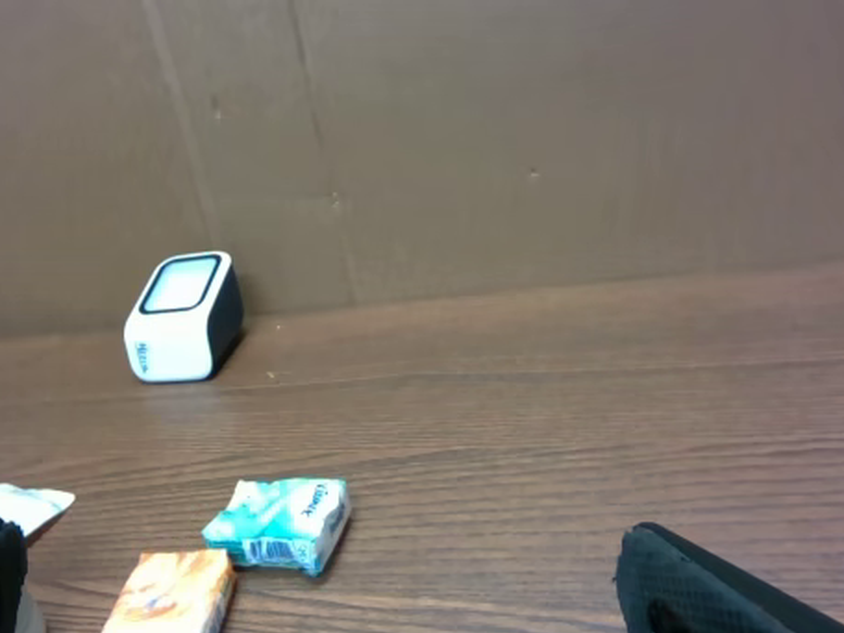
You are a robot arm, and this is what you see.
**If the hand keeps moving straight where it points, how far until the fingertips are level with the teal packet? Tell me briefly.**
I'd say 17.9 cm.

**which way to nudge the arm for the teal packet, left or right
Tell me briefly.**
Left, I think.

